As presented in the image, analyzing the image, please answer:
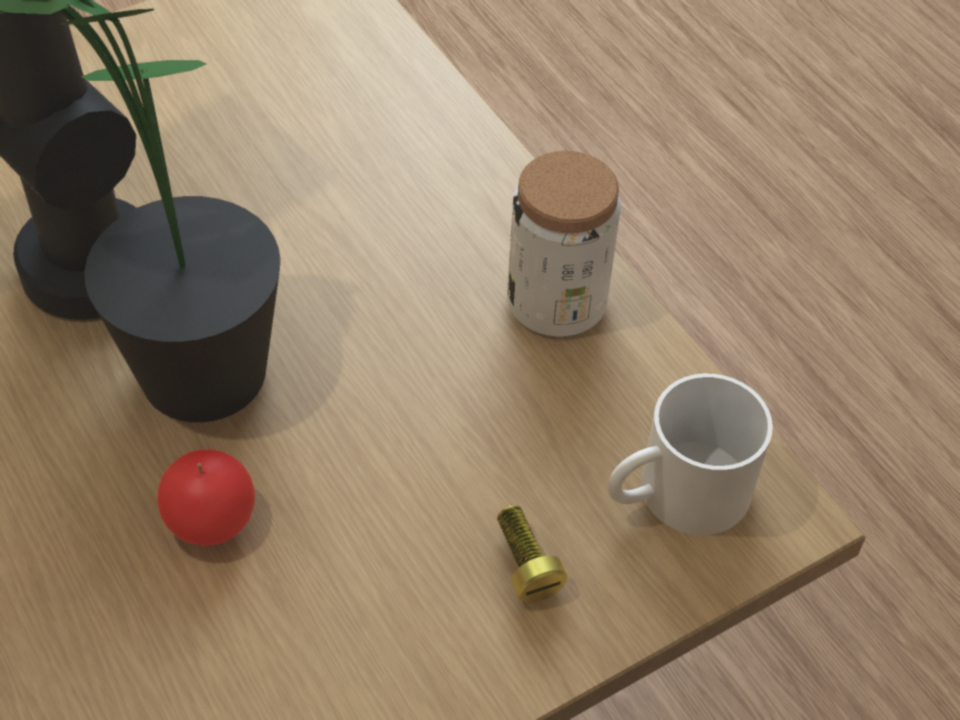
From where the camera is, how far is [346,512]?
110.3 centimetres

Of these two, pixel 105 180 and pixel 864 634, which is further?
pixel 864 634

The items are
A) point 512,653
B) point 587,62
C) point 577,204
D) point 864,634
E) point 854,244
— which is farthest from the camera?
point 587,62

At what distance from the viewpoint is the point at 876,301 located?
7.395 feet

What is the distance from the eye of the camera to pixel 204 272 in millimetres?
1076

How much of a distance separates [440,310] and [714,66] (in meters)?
1.483

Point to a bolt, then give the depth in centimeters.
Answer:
(530,560), 105.0 centimeters

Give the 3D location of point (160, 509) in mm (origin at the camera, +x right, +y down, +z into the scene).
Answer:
(-223, 104, 1055)

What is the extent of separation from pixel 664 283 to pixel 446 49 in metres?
0.615

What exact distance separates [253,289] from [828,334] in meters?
1.326

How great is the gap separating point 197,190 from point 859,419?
1152mm

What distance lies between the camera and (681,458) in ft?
3.401

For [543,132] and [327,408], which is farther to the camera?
[543,132]

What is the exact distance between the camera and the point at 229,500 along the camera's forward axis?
3.426 ft

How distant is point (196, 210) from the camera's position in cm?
111.3

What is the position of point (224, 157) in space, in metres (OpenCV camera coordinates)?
(-0.223, -0.177, 1.322)

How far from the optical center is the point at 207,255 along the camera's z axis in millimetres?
1086

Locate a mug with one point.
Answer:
[706,436]

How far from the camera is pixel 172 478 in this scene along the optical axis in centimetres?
104.9
